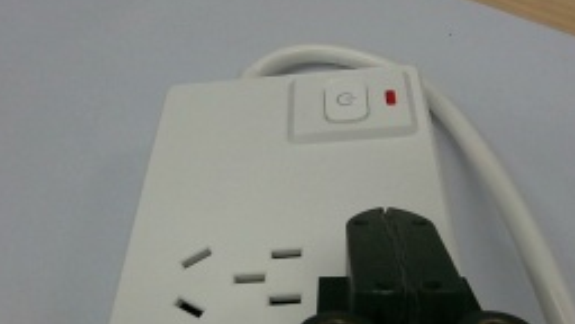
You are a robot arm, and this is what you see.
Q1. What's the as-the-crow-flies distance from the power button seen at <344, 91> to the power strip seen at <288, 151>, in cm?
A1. 3

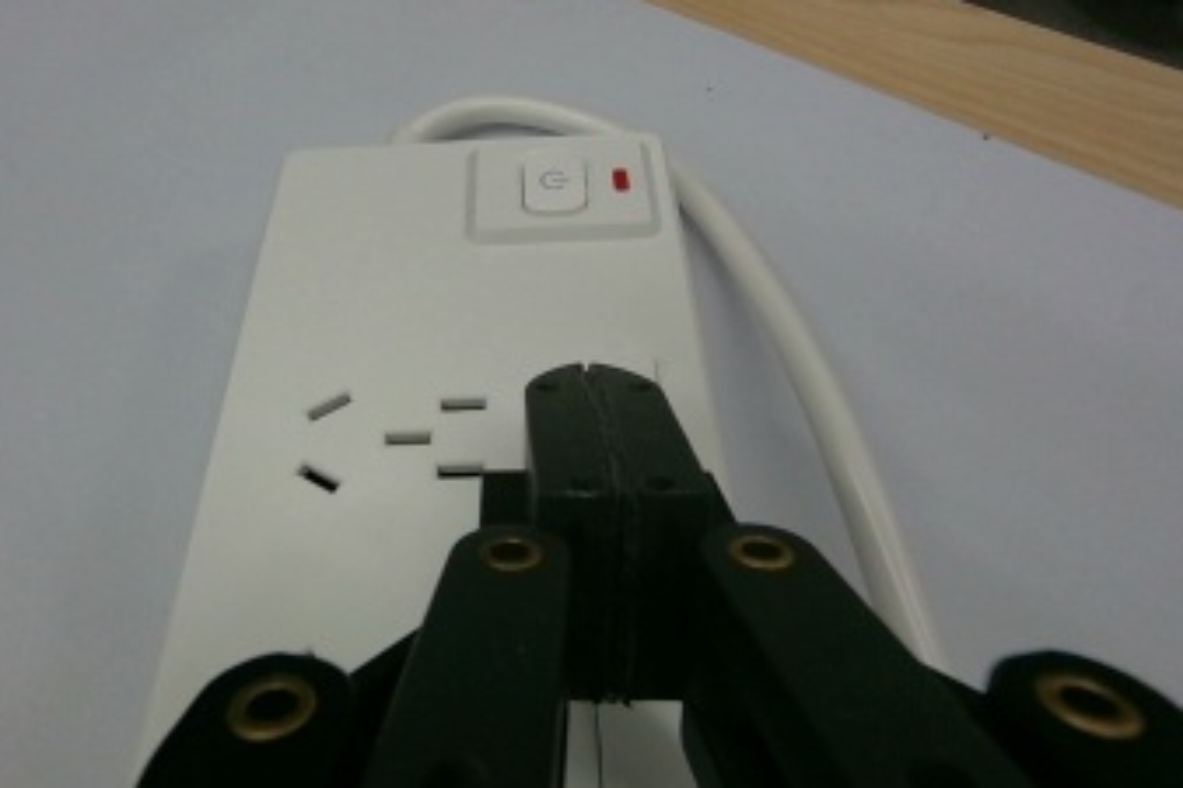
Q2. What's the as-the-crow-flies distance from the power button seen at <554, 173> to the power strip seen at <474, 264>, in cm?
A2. 3

